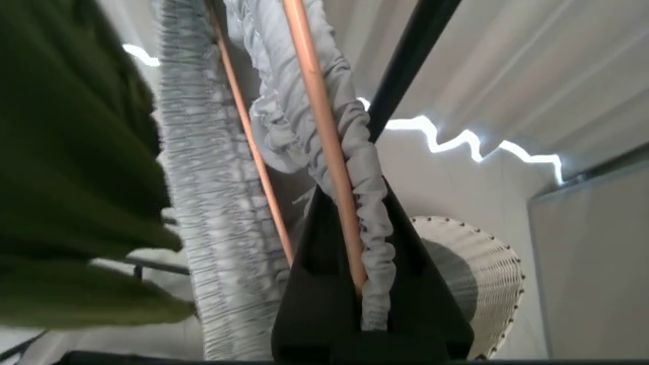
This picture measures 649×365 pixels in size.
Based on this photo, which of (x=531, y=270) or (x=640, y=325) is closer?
(x=640, y=325)

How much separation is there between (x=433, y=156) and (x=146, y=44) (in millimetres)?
1222

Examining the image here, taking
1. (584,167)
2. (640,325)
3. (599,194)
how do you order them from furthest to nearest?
(584,167) > (599,194) > (640,325)

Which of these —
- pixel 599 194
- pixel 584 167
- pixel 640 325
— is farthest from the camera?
pixel 584 167

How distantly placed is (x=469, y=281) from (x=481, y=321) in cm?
12.8

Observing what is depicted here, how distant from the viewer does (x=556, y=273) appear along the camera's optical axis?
115.0cm

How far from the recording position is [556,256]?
3.832 ft

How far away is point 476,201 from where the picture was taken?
1332 mm

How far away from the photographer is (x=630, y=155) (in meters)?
1.149

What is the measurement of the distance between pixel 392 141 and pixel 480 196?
42.4 centimetres

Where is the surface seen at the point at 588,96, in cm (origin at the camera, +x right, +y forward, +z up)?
(93.7, 113.9, 30.1)

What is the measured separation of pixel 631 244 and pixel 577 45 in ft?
2.020

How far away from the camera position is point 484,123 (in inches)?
51.97

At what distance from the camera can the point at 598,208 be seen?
1.073 m

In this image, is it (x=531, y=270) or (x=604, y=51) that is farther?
(x=531, y=270)

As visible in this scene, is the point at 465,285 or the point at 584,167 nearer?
the point at 465,285

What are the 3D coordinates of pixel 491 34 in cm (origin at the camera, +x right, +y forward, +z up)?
(50.4, 97.3, 44.2)

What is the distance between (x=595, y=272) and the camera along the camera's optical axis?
3.359ft

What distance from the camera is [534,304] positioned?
116.8 centimetres

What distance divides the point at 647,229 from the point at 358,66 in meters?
0.995

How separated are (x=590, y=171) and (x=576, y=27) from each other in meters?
0.637

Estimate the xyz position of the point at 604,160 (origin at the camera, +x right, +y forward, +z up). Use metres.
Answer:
(1.078, 1.234, 0.082)

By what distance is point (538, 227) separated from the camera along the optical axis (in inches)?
50.21
